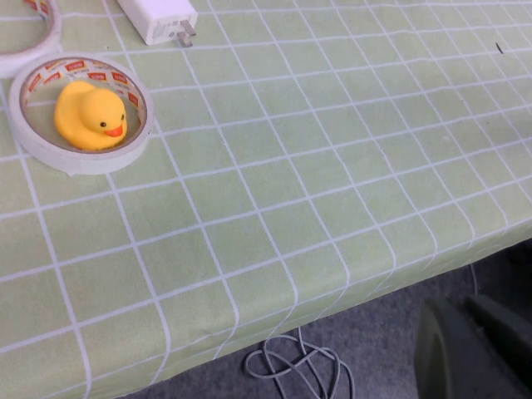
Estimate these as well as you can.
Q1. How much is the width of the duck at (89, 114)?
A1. 48 millimetres

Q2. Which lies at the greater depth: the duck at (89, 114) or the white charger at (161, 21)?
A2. the white charger

